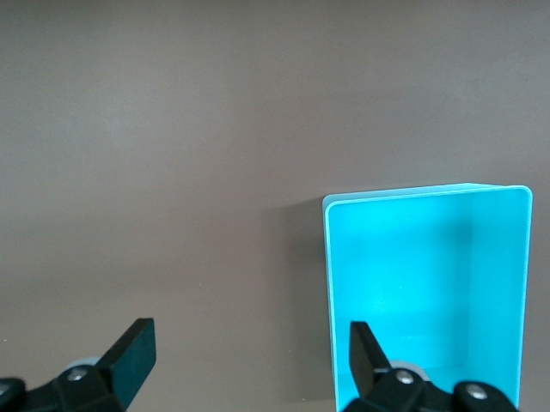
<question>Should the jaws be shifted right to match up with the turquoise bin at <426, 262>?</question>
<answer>yes</answer>
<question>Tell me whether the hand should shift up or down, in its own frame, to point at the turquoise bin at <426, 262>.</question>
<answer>down</answer>
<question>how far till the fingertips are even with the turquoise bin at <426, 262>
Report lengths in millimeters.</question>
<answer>336</answer>
